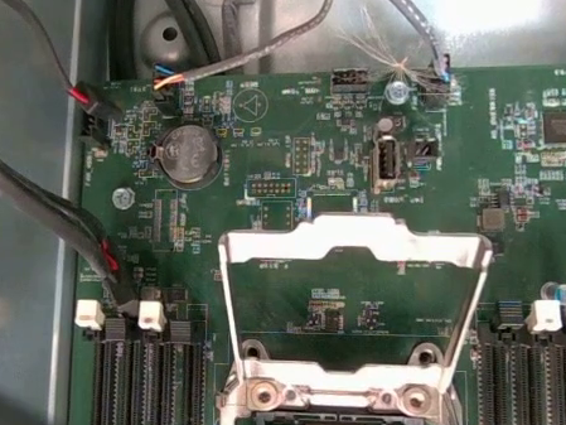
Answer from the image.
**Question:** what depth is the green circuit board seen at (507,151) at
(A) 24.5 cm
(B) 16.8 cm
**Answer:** B

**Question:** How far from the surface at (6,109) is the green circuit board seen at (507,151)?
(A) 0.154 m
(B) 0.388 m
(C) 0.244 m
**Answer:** A

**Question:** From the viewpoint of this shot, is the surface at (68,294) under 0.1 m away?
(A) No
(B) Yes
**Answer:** A

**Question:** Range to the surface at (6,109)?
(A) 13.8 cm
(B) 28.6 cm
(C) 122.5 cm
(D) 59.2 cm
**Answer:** A

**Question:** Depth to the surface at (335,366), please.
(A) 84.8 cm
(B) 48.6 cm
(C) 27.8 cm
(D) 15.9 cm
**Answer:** D

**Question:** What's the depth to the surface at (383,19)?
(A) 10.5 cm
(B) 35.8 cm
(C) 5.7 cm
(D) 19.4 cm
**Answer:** D

